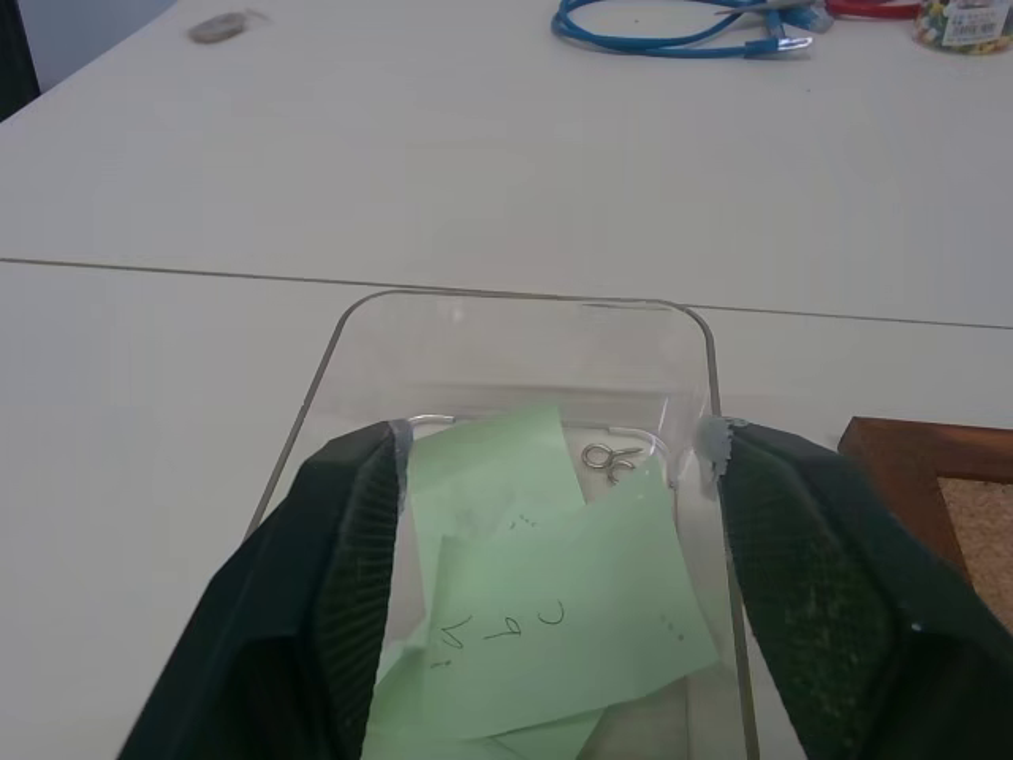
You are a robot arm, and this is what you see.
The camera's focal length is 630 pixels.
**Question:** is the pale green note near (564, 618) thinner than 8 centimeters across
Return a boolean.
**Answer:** true

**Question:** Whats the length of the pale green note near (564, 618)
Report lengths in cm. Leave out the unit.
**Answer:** 7.3

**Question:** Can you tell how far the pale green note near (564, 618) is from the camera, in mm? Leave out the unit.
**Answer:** 167

